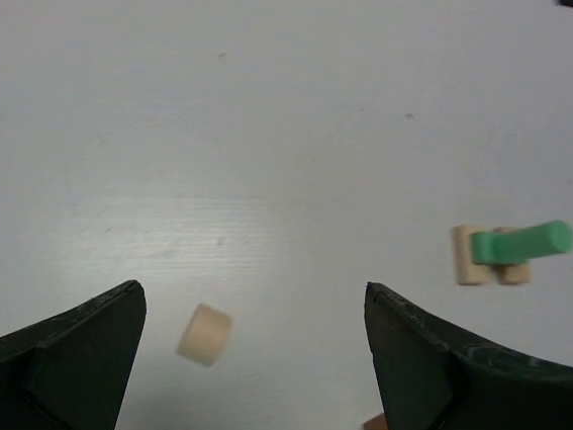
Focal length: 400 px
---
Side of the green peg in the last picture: right.
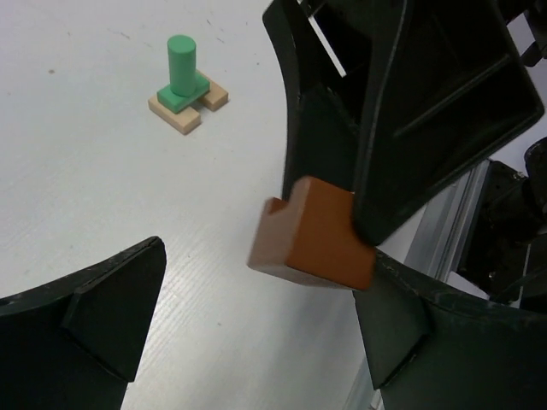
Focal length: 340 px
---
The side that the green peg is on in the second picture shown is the left.
